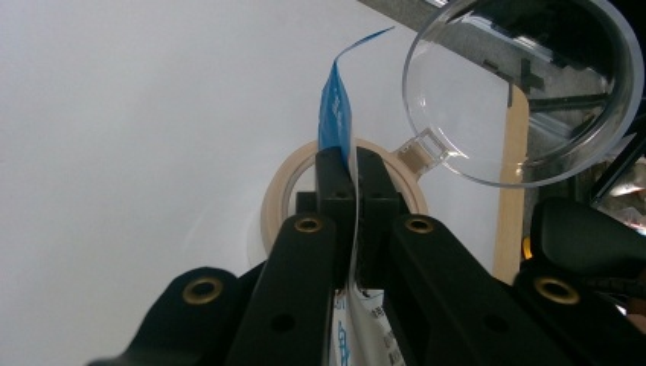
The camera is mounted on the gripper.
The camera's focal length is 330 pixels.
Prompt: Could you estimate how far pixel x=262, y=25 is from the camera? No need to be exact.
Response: 29 centimetres

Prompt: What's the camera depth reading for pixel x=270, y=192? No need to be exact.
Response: 14 centimetres

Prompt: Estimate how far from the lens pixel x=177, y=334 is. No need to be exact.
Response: 5 centimetres

